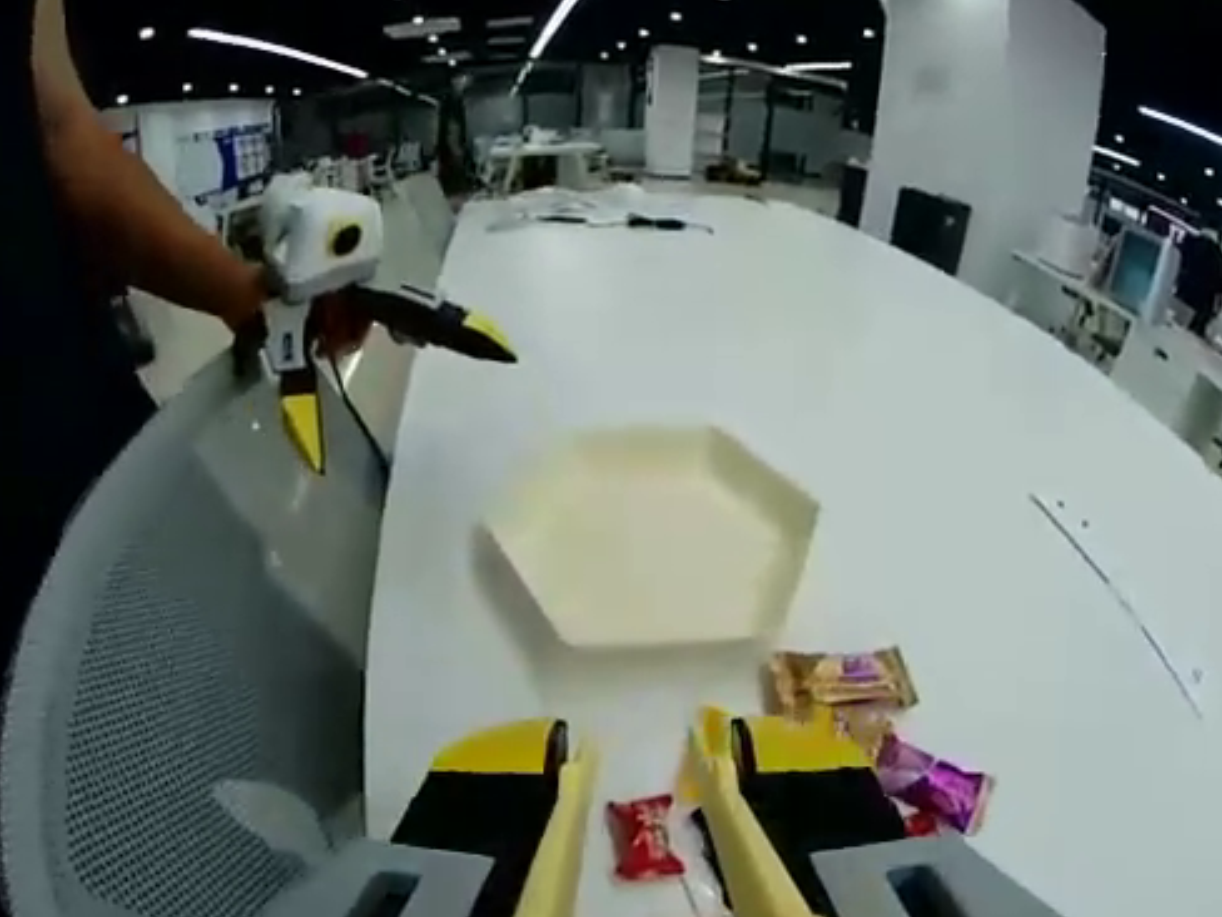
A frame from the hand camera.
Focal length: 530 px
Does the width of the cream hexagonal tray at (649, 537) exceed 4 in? yes
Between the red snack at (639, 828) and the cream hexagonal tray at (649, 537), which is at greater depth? cream hexagonal tray
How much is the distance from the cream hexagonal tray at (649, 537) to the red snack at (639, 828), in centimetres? 20
